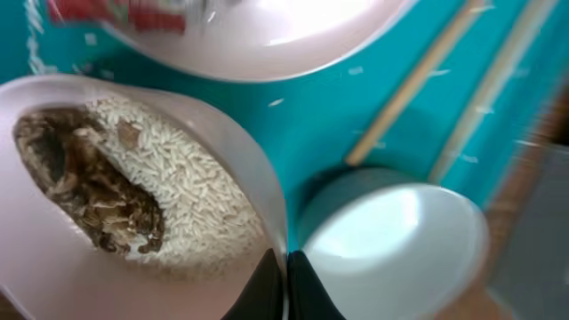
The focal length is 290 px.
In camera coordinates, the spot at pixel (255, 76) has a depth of 143mm.
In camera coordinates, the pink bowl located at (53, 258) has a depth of 127mm.
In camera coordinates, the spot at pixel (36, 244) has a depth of 123mm.
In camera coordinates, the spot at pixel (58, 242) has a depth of 129mm.
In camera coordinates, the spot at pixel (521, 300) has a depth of 245mm.
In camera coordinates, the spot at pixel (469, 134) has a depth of 198mm.
